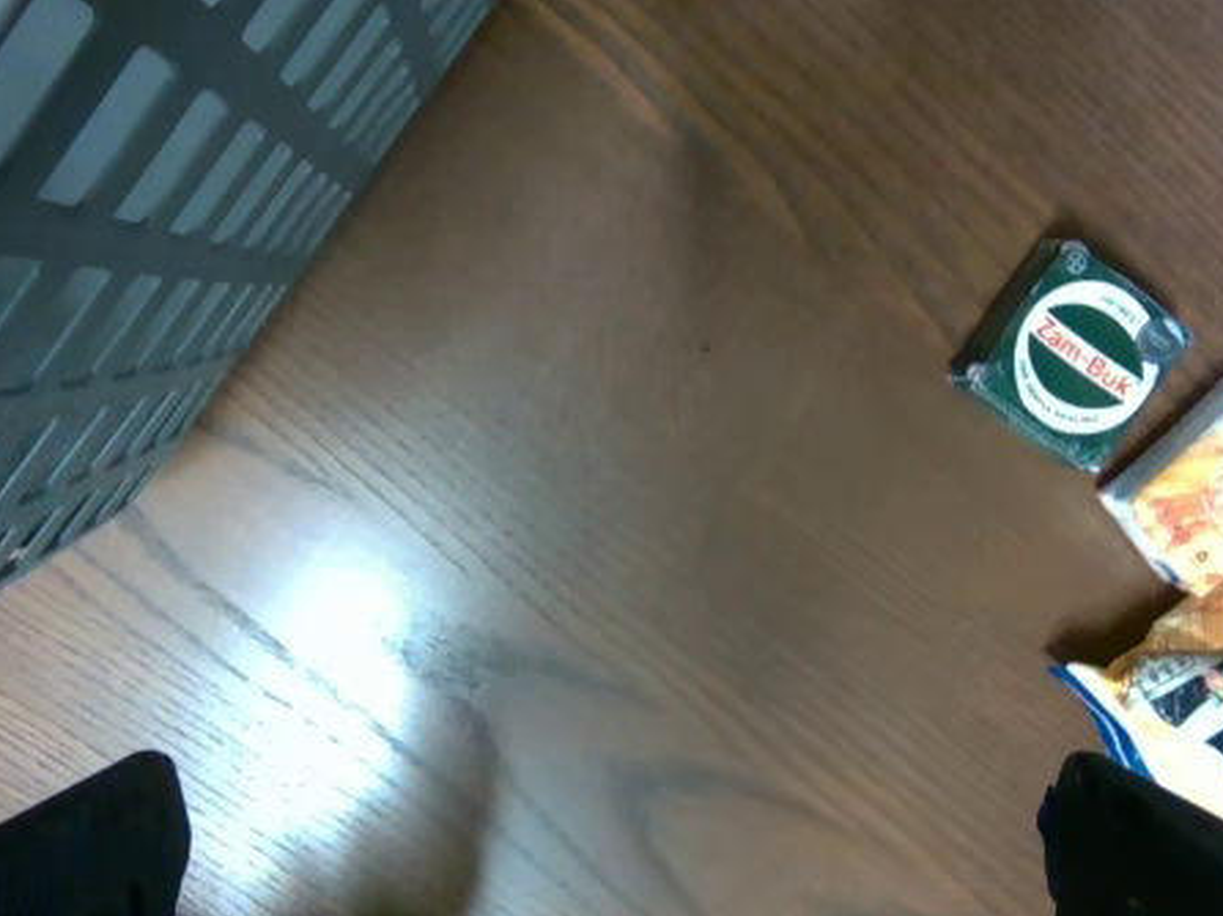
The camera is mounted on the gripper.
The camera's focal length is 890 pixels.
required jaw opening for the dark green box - 6.5 centimeters
